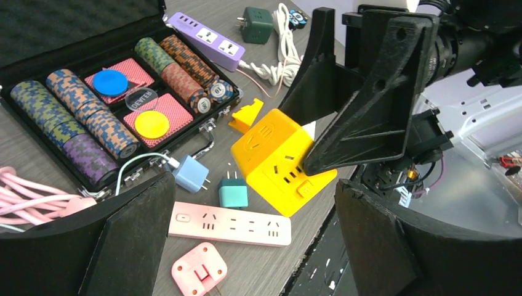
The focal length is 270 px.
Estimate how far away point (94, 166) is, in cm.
33.9
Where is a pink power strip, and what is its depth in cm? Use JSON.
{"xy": [231, 223], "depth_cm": 38.5}
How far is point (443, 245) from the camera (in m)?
0.062
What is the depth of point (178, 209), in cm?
36.8
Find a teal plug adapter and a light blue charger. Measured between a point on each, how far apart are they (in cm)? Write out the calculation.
Teal plug adapter: at (232, 192), depth ≈ 41.0 cm
Light blue charger: at (191, 174), depth ≈ 39.2 cm
Gap in the image plane ≈ 6.7 cm
Depth gap = 41.0 − 39.2 = 1.8 cm
Straight-line distance = √(gap in the image plane² + depth gap²) = √(6.7² + 1.8²) = 6.9 cm
